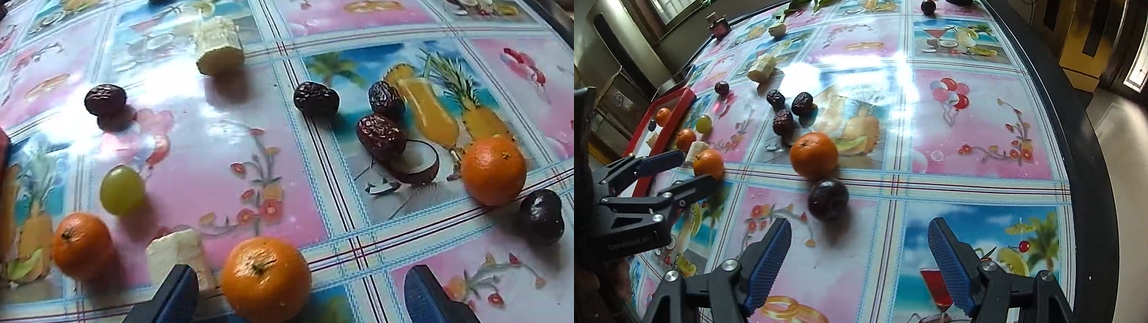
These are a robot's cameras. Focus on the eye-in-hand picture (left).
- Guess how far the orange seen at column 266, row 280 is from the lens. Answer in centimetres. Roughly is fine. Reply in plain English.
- From the viewpoint of this photo, the orange seen at column 266, row 280 is 12 centimetres away.
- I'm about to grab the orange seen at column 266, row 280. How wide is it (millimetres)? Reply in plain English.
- The real width of the orange seen at column 266, row 280 is roughly 34 millimetres.
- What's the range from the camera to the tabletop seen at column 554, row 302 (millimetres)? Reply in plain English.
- In this image, the depth of the tabletop seen at column 554, row 302 is roughly 135 millimetres.
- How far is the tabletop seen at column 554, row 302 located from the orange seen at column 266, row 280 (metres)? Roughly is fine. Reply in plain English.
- The distance of the tabletop seen at column 554, row 302 from the orange seen at column 266, row 280 is about 0.15 metres.
